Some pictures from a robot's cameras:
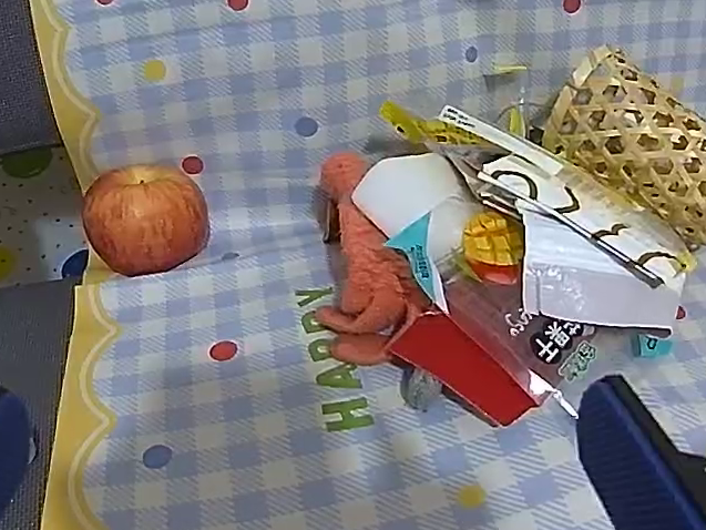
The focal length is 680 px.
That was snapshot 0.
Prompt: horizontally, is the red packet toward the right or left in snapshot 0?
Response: right

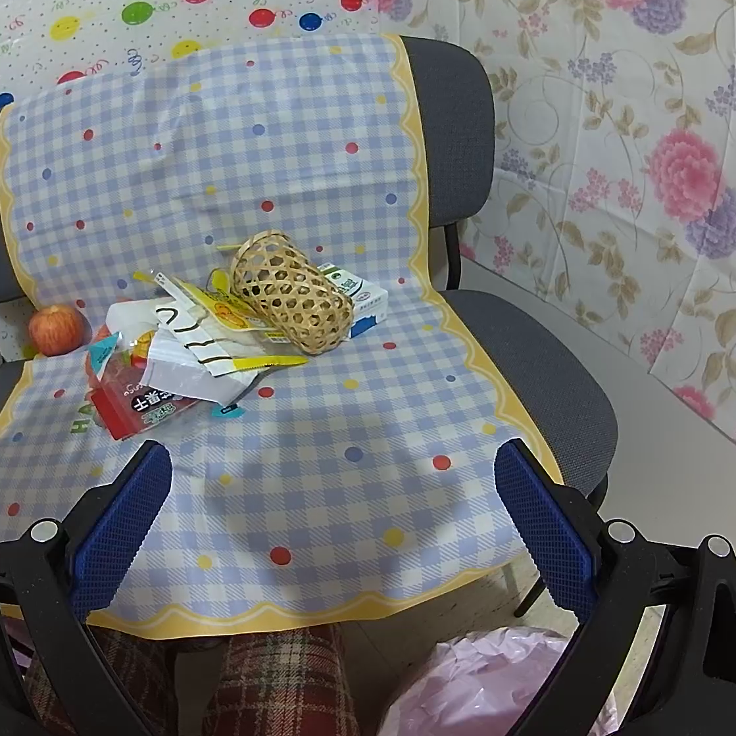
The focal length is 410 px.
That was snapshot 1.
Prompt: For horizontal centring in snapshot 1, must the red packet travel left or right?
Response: right

